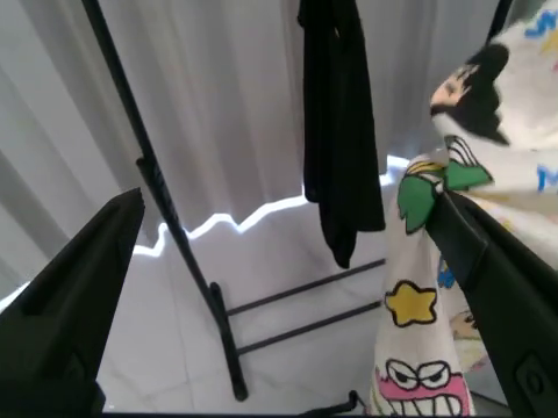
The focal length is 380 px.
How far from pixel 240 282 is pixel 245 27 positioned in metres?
0.82

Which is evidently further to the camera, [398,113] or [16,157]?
[398,113]

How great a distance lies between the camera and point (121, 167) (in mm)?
1206

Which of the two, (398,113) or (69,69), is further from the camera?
(398,113)

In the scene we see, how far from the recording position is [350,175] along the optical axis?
2.207 ft

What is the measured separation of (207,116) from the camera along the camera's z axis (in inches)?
47.00

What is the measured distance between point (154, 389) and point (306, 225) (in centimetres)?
77.4

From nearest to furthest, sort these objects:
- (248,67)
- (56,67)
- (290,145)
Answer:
(56,67), (248,67), (290,145)

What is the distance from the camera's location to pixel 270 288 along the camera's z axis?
1316 millimetres

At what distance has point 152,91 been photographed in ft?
3.55

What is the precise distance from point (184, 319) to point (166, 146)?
0.58 m

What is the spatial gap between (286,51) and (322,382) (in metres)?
0.99

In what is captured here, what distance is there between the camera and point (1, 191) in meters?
1.08

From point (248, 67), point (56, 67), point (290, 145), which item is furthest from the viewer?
point (290, 145)

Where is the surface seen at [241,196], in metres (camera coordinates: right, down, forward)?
(-0.150, -0.047, 1.457)

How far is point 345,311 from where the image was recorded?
4.106 feet

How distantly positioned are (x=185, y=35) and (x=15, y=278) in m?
1.06

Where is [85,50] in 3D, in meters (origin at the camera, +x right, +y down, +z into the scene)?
(-0.510, -0.418, 0.955)

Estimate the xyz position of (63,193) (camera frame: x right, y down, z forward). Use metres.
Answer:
(-0.697, -0.051, 1.169)

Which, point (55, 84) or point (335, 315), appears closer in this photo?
point (55, 84)

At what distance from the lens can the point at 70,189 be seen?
3.836 ft

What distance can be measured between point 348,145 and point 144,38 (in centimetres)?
68.1

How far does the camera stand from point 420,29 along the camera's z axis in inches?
48.70
